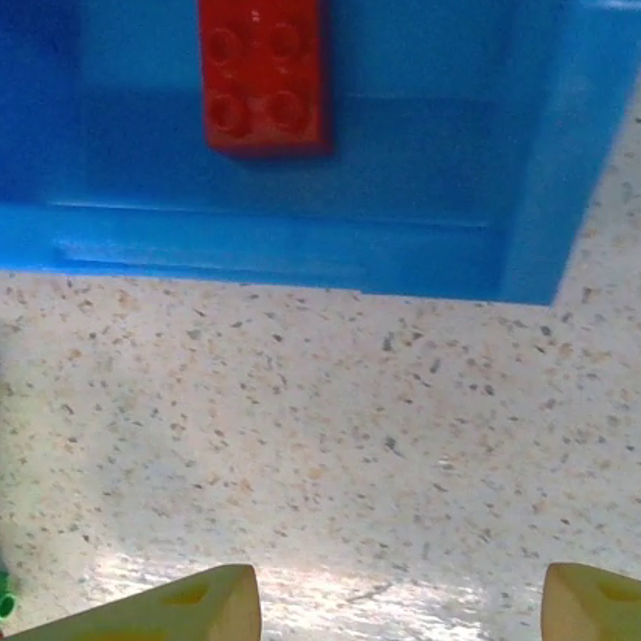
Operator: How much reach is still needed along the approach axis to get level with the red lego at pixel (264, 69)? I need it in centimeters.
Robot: 10.7 cm
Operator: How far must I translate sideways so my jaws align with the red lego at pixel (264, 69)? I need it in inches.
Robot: left: 1.4 in
